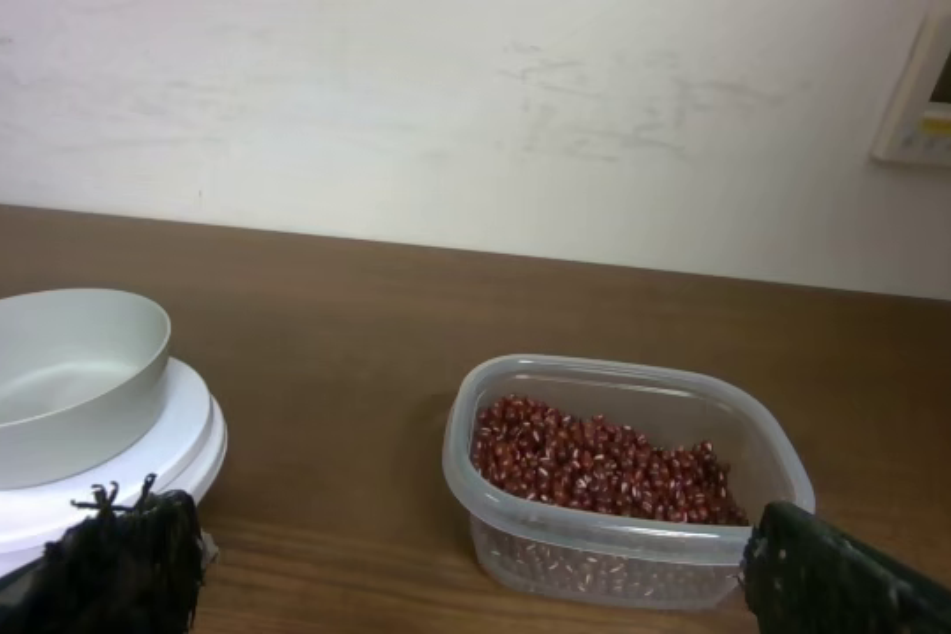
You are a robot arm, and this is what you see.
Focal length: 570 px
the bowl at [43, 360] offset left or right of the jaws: left: 247 mm
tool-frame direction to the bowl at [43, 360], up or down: down
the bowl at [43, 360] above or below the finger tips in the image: above
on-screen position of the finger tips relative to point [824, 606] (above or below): above
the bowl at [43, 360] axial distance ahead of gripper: 204 mm
